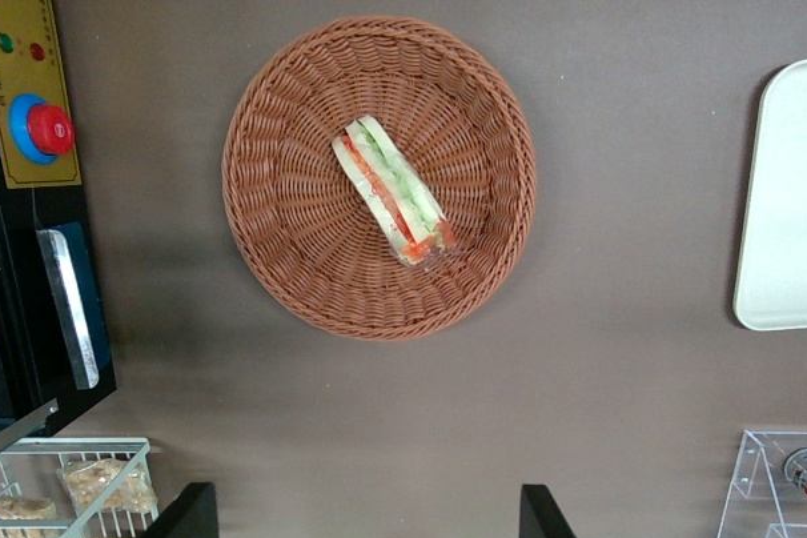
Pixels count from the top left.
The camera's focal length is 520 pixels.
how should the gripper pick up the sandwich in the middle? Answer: grip it gently across its narrow sides so the soft bread and filling don't get squashed.
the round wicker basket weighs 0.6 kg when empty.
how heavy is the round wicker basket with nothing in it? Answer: 0.6 kg
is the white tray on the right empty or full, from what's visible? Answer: the visible part of the tray is empty.
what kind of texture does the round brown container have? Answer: it has a woven wicker texture.
Which is closer to the gripper's jaws: the basket near <288, 255>, or the sandwich near <390, 189>? Answer: The sandwich.
